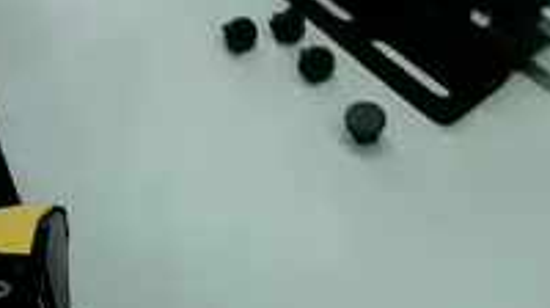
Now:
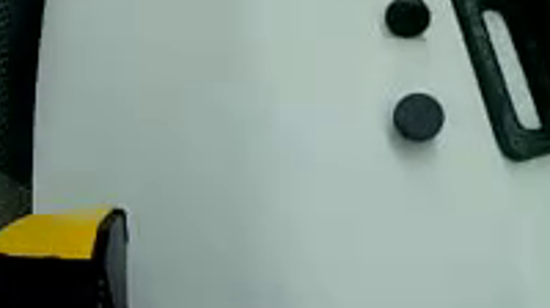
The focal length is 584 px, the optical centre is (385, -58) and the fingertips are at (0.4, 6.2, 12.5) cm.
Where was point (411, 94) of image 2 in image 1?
[352, 105]
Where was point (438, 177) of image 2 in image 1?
[396, 157]
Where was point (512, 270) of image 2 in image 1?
[483, 201]
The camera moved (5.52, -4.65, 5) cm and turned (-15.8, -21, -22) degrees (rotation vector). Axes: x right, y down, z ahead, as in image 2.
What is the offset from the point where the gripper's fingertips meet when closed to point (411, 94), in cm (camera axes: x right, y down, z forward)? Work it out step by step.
Match in image 1: (352, 105)
Lens distortion: small
Without the rotation = (352, 105) rotated by (15.8, 21, 22) degrees = (536, -38)
Shift in y = -38 - 94 = -132 px
Pixels from centre = -38 - (-58) = 20 px
Depth = (focal length × move down - pixels from centre × move ahead) / shift = (584 × (-4.65) - 20 × 5) / (-132) = (-2715.6 - 100) / (-132) = -2815.6 / (-132) = 21.3 cm
Right of the camera = (x - centre x) × depth / focal length = (411 - 385) × 21.3 / 584 = 0.9 cm
Down from the camera = (y - centre y) × depth / focal length = (94 - (-58)) × 21.3 / 584 = 5.5 cm
From the fingertips = (right, down, depth) - fingertips = (0.9, 5.5, 21.3) - (0.4, 6.2, 12.5) = (0.5, -0.7, 8.8) cm
Between the fingers? no
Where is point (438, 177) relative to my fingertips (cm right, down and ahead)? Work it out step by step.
Match in image 1: (396, 157)
Lens distortion: significant, but it mostly cancels in the depth
Without the rotation = (396, 157) rotated by (15.8, 21, 22) degrees = (557, 25)
Shift in y = 25 - 177 = -152 px
Pixels from centre = 25 - (-58) = 83 px
Depth = (focal length × move down - pixels from centre × move ahead) / shift = (584 × (-4.65) - 83 × 5) / (-152) = (-2715.6 - 415) / (-152) = -3130.6 / (-152) = 20.6 cm
Right of the camera ≈ 2.0 cm
Down from the camera ≈ 8.9 cm
From the fingertips = (right, down, depth) - fingertips = (2.0, 8.9, 20.6) - (0.4, 6.2, 12.5) = (1.6, 2.7, 8.1) cm
Between the fingers? no
